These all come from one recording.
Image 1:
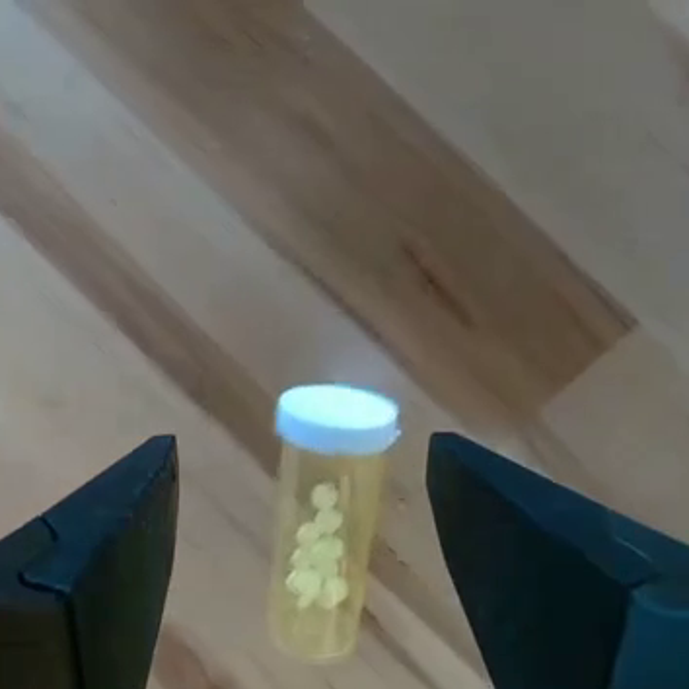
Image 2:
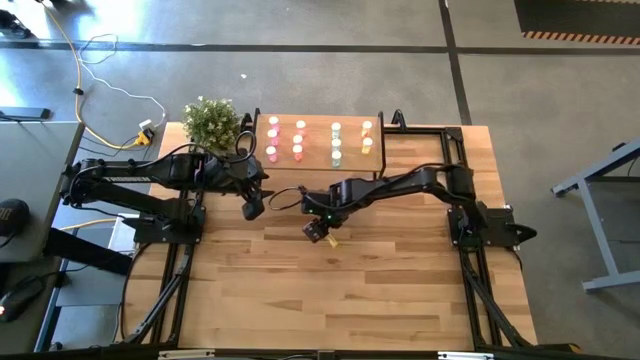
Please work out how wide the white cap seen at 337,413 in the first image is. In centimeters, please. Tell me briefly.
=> 1.7 cm wide.
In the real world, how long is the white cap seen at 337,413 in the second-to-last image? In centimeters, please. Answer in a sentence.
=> It's about 2.9 cm long.
